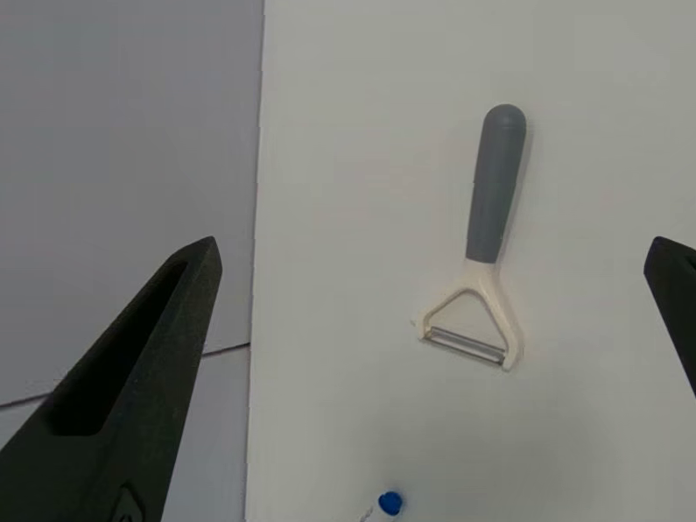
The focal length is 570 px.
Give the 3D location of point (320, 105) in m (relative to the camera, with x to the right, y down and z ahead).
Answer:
(-0.018, -0.108, 0.400)

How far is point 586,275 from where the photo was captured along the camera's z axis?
296mm

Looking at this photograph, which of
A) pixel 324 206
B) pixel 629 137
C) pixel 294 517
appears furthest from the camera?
pixel 294 517

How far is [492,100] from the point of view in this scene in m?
0.324

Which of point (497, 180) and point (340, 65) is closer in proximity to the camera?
point (497, 180)

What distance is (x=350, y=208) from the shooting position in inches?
15.34

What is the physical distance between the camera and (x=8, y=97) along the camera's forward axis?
28.4cm

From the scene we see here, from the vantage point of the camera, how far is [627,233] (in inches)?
11.12

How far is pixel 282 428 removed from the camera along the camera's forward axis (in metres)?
0.438

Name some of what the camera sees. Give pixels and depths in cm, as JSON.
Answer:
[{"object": "peeler", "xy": [481, 248], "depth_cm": 31.6}]

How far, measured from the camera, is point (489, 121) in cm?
30.1

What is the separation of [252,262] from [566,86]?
252mm

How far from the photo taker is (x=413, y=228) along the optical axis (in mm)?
360

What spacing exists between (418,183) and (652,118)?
5.44 inches

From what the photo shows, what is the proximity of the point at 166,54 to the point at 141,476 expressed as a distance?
321 mm

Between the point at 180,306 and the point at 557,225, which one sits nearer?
the point at 180,306

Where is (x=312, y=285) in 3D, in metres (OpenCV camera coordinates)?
(-0.024, 0.018, 0.413)

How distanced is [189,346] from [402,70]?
0.974 feet
